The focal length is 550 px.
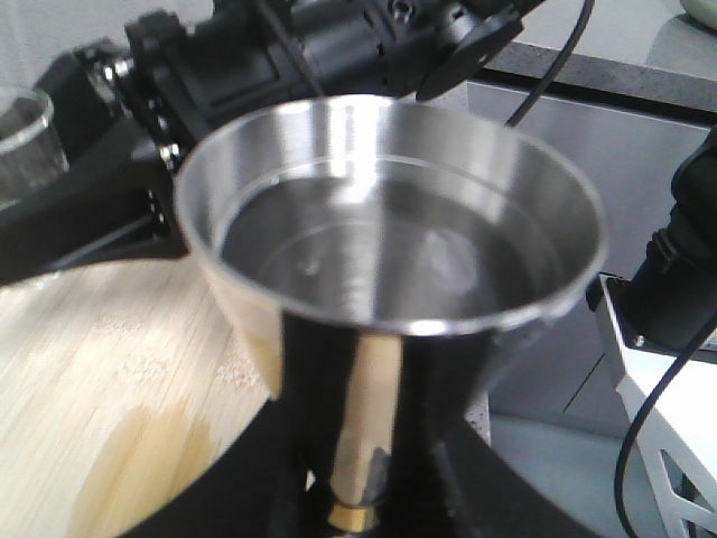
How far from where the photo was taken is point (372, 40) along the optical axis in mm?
242

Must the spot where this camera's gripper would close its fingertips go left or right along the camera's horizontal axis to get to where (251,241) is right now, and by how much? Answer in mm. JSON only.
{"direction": "left", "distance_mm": 19}

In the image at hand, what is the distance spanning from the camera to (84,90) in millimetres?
225

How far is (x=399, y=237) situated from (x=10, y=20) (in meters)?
0.555

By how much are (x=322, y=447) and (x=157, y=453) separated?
16.7 centimetres

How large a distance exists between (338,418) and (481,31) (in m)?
0.234

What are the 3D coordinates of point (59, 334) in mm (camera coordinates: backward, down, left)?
(-248, 39, 133)

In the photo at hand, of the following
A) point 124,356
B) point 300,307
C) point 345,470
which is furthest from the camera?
point 124,356

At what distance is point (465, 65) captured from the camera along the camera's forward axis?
27.2 cm

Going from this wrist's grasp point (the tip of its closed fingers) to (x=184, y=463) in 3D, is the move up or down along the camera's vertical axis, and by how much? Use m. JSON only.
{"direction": "down", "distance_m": 0.049}

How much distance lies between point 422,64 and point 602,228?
0.663 ft

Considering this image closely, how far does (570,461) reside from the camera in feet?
3.818

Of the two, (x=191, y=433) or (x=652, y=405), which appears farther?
(x=652, y=405)

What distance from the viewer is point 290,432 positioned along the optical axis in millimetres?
77

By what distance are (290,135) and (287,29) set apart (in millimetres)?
149

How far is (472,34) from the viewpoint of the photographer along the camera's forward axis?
0.843 feet

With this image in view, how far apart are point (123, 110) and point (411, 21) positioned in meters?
0.130

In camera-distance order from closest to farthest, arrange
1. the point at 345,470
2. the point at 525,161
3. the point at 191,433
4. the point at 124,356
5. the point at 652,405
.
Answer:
the point at 345,470, the point at 525,161, the point at 191,433, the point at 124,356, the point at 652,405

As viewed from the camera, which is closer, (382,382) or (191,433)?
(382,382)

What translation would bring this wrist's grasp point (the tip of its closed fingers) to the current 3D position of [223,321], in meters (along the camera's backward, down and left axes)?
(-0.151, 0.003, 0.065)

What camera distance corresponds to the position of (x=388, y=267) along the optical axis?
0.116 metres

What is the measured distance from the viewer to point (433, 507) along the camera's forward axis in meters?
0.068

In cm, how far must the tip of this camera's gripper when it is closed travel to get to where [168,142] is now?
12.7

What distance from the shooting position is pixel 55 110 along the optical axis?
22.5 cm

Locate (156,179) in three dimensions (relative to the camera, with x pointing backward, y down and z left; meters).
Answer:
(-0.195, -0.023, 0.071)

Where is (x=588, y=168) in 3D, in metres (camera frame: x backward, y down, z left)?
(-0.764, -0.107, -0.315)
